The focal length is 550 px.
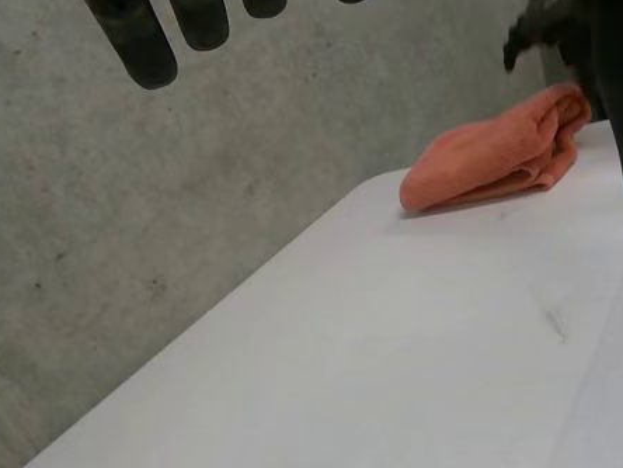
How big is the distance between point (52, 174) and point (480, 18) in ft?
3.653

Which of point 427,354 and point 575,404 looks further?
point 427,354

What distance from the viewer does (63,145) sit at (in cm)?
67.9

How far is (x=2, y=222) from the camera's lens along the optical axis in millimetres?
633

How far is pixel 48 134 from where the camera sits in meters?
0.669

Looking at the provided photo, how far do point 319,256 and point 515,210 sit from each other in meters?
0.281

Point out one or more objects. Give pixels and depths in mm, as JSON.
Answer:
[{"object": "orange cloth", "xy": [493, 158], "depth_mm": 586}]

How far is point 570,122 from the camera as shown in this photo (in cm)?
61.5

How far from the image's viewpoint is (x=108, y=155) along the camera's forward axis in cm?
71.3

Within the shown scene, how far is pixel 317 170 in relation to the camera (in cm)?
94.2

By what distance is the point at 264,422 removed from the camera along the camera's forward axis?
458 mm

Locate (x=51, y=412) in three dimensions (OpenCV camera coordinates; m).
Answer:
(-0.287, 0.197, 0.652)

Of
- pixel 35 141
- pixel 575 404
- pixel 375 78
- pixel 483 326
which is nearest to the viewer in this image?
pixel 575 404

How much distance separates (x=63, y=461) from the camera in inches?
23.06

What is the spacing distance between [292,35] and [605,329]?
73.8 centimetres

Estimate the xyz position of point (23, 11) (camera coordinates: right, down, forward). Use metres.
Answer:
(-0.334, -0.259, 0.659)

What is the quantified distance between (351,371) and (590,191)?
0.984 ft

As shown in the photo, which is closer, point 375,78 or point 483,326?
point 483,326
